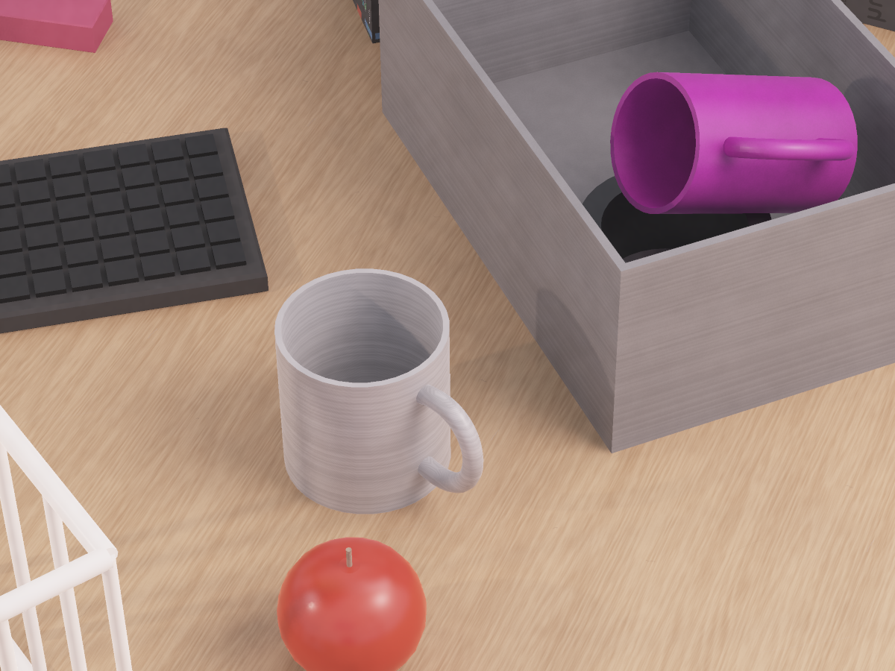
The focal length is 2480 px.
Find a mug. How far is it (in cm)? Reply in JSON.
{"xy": [373, 422], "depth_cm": 115.5}
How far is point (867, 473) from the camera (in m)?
1.215
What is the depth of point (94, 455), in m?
1.228
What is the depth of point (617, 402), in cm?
120.3
